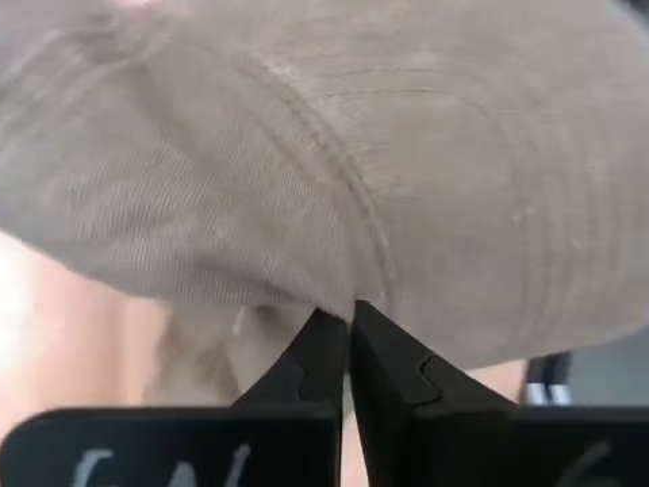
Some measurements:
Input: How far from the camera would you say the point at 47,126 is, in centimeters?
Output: 11.6 cm
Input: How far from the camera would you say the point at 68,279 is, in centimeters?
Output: 21.0 cm
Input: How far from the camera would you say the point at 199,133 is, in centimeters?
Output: 11.7 cm
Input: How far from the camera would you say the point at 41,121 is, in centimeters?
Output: 11.6 cm
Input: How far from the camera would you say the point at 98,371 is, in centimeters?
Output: 22.0 cm
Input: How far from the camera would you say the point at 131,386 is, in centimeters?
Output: 22.3 cm
